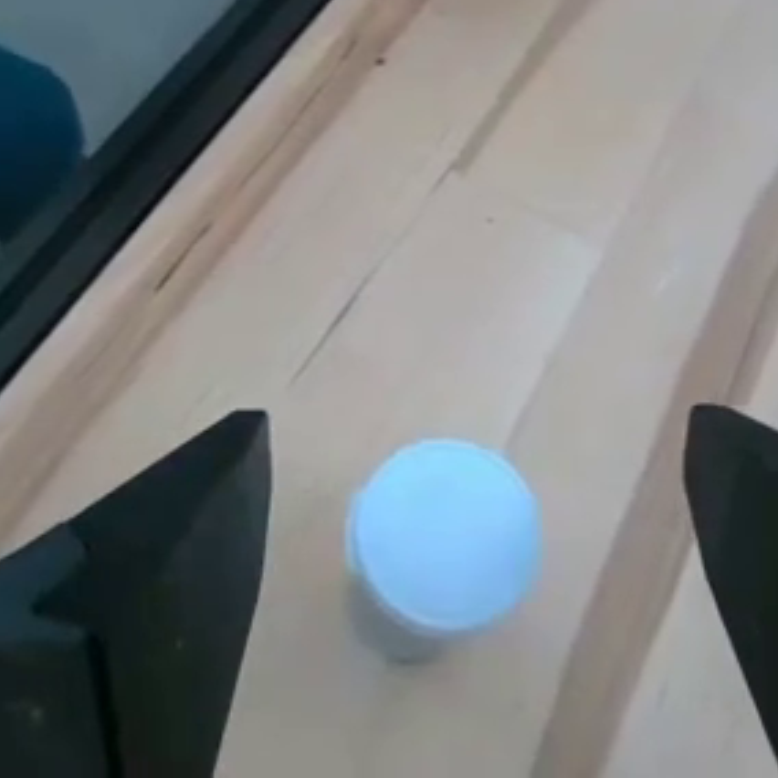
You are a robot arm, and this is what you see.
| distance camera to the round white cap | 11.9 cm |
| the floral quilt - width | floral quilt not visible |
